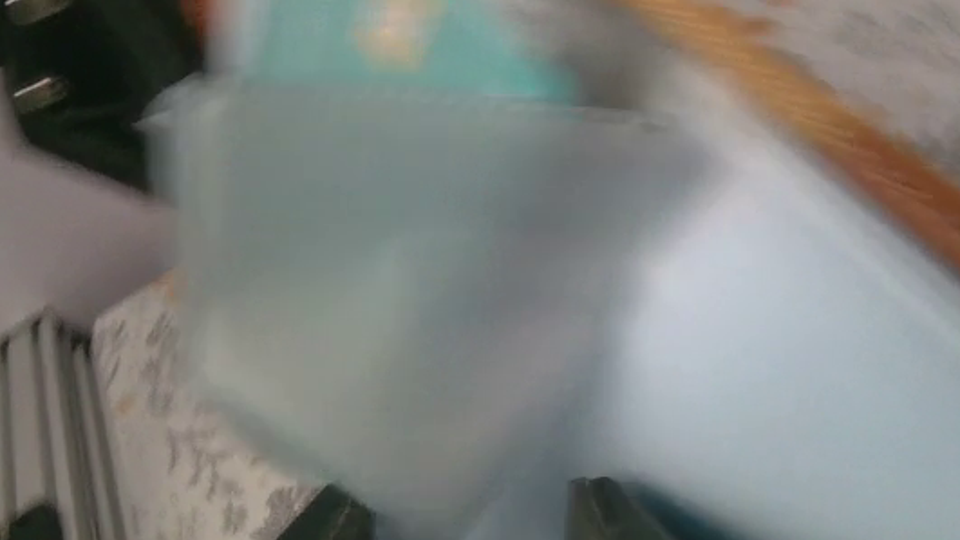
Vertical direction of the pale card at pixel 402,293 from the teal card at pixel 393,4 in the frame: down
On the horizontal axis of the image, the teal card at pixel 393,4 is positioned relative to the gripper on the left.
